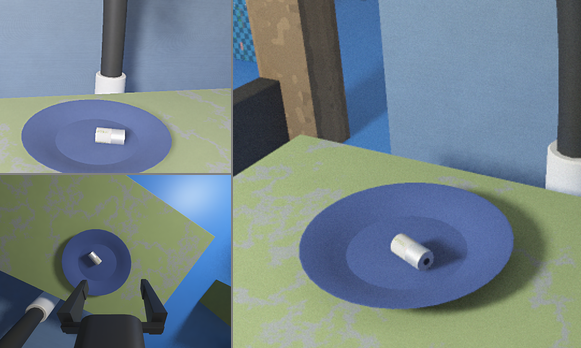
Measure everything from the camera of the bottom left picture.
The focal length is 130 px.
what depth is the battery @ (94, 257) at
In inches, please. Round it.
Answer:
18 inches.
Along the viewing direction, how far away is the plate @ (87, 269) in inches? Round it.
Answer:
20 inches.
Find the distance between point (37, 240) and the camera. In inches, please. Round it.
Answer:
19 inches.
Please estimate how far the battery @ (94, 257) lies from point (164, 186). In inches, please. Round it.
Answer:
35 inches.
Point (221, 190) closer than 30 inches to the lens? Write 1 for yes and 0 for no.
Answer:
0
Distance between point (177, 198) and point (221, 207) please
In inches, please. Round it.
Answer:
15 inches.
